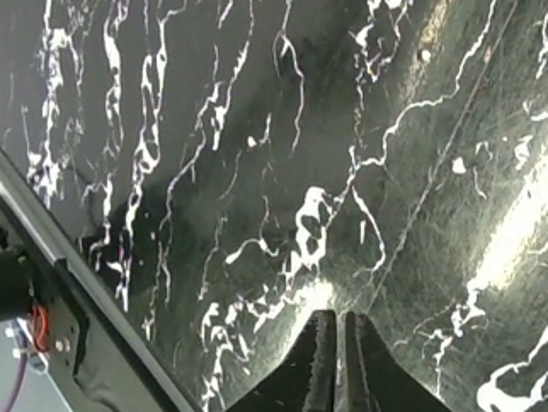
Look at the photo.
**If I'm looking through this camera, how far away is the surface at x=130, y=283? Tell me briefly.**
The camera sees the surface at x=130, y=283 at a depth of 0.509 m.

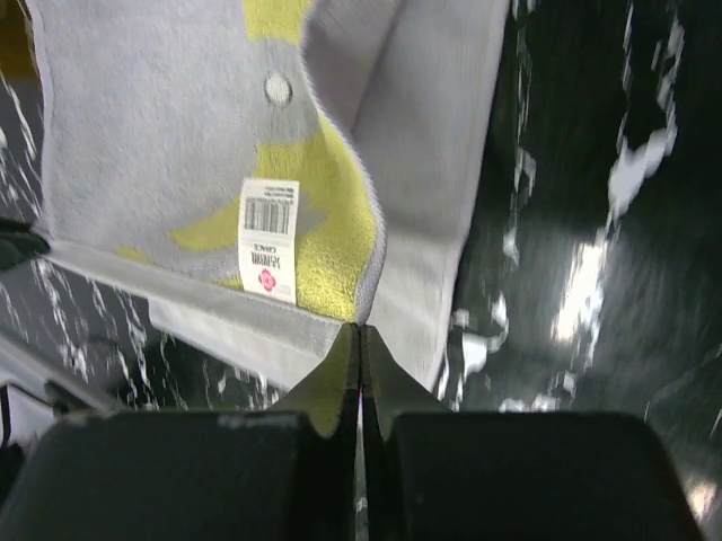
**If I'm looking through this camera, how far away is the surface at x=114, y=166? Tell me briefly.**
The camera sees the surface at x=114, y=166 at a depth of 0.230 m.

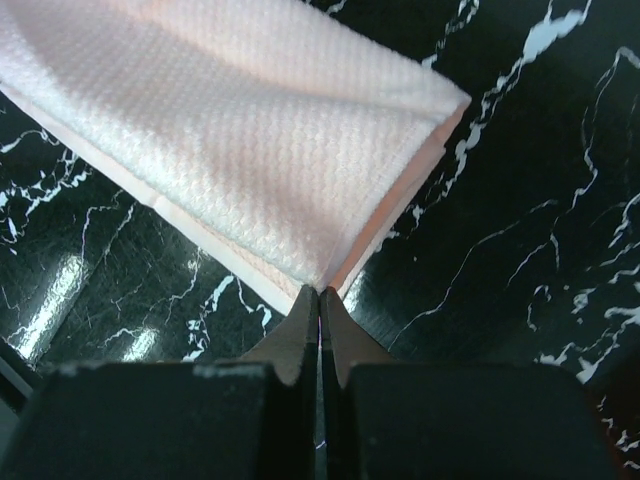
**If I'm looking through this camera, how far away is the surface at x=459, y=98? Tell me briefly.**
The camera sees the surface at x=459, y=98 at a depth of 0.161 m.

